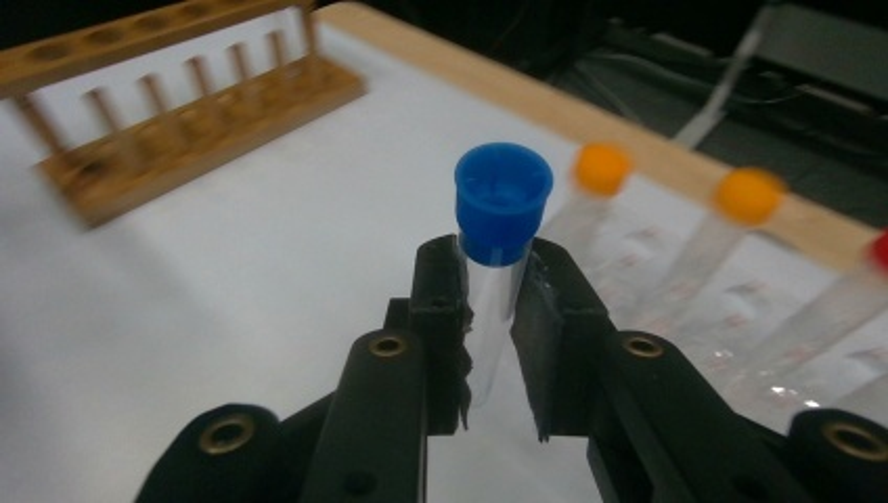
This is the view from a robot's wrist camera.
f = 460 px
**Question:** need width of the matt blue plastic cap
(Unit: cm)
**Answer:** 1.2 centimetres

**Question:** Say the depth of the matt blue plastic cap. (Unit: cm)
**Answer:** 6.8 centimetres

